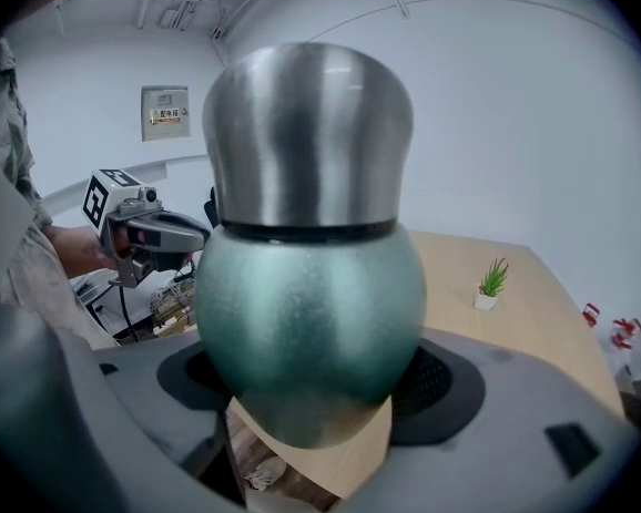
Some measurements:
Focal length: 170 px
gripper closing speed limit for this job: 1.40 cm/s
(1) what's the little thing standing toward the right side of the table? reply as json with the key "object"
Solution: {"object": "small green potted plant in a white pot"}
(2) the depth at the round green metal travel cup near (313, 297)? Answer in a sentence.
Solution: Measured from the camera, the round green metal travel cup near (313, 297) is 4.9 centimetres away.
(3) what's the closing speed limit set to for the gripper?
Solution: 1.40 cm/s
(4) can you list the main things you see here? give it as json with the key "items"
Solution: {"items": ["green container with a silver metal top", "wooden table", "small potted plant", "metal box on the wall", "person holding a grey device with a black and white marker cube", "grey gripper jaws", "shoe"]}
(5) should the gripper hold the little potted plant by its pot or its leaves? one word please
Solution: pot
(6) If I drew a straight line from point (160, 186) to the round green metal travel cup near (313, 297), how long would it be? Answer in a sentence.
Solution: Measured in 3D, the distance from point (160, 186) to the round green metal travel cup near (313, 297) is 202.4 centimetres.
